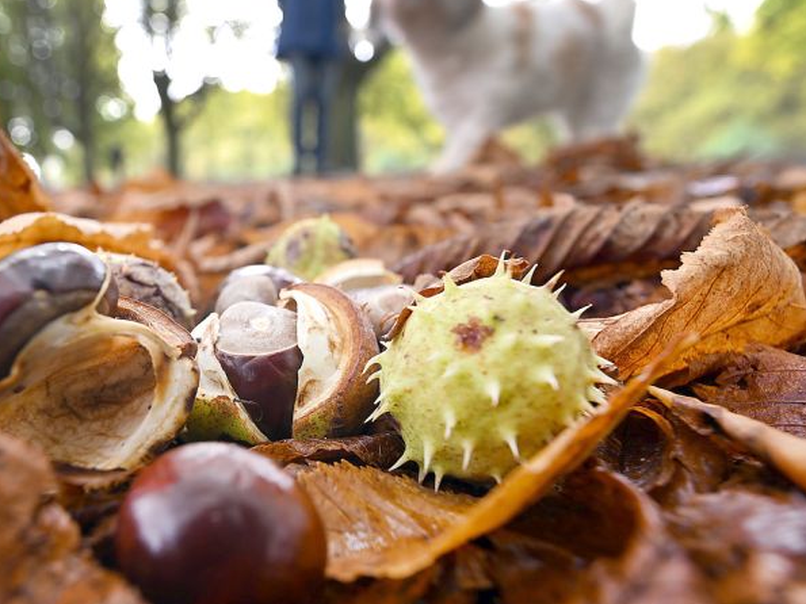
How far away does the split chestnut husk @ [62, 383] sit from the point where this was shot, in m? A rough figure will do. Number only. 0.17
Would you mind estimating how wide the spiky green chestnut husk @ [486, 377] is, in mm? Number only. 39
